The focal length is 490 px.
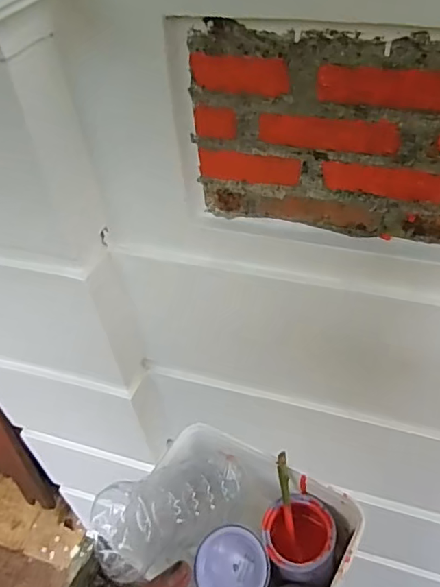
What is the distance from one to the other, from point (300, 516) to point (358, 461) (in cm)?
46.2

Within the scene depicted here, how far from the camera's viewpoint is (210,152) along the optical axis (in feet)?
1.98

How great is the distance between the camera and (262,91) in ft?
1.71

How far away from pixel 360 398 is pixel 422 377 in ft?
0.41

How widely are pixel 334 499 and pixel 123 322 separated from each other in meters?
0.52

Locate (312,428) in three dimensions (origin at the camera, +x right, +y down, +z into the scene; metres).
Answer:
(0.162, 0.235, 0.880)

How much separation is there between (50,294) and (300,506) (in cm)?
81.9

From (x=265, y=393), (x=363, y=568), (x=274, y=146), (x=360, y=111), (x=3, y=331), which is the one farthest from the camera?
(x=363, y=568)

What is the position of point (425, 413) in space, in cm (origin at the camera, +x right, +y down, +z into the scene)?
(31.5, 18.2, 75.9)

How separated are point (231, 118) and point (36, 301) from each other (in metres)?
0.69

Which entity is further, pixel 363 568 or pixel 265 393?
pixel 363 568

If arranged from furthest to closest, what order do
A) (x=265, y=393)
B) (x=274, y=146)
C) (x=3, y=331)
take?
(x=3, y=331) → (x=265, y=393) → (x=274, y=146)

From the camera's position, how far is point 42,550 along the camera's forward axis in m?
1.58

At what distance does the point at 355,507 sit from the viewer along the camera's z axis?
1.276 feet

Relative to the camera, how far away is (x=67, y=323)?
1151 mm

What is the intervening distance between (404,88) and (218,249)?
13.84 inches

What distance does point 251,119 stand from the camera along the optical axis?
550 mm

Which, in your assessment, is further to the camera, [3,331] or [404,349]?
[3,331]

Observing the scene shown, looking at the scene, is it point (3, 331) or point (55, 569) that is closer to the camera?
point (3, 331)

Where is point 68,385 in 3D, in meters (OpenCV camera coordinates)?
(-0.359, 0.214, 1.210)

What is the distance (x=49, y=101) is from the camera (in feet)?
1.80

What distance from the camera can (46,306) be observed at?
1.10 meters

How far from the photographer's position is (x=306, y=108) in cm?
51.9
